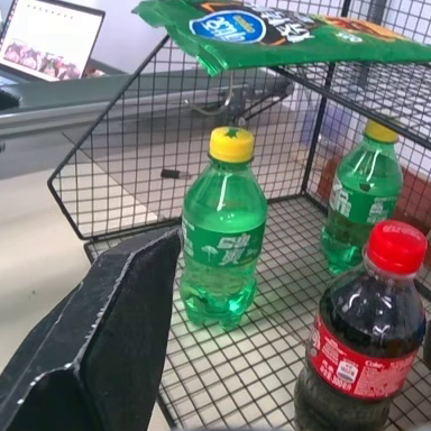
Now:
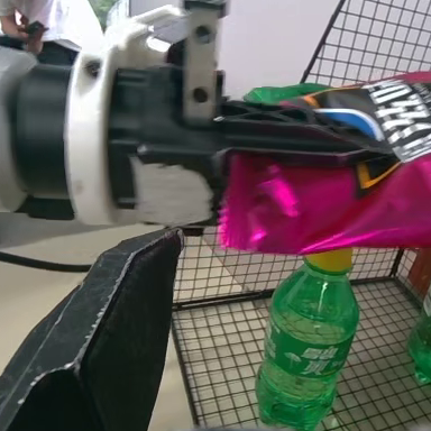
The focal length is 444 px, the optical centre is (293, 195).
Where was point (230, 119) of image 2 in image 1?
moved
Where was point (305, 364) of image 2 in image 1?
[222, 254]
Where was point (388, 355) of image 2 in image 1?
[304, 256]
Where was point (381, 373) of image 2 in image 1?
[298, 271]
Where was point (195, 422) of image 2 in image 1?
hidden
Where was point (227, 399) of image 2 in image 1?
hidden
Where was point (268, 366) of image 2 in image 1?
[188, 264]
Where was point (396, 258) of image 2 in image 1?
[305, 175]
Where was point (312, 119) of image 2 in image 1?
moved
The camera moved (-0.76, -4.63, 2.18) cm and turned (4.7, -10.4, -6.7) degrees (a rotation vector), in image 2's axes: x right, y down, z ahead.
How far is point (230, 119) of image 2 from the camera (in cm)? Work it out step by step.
Match in image 1: it moved, so can't triangulate
Depth by eye ~ 15.1 cm
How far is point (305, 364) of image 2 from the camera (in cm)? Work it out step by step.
Match in image 1: (222, 254)
Lens distortion: small
With the camera's turn undone = (222, 254) rotated by (-4.7, 10.4, 6.7) degrees = (294, 286)
Parallax in y = 286 - 364 = -78 px
Pixels from centre = 286 - 195 = 91 px
Depth = (focal length * move down - pixels from centre * move ahead) / parallax = (444 * (-4.63) - 91 * 2.18) / (-78) = (-2055.72 - 198.38) / (-78) = -2254.1 / (-78) = 28.9 cm
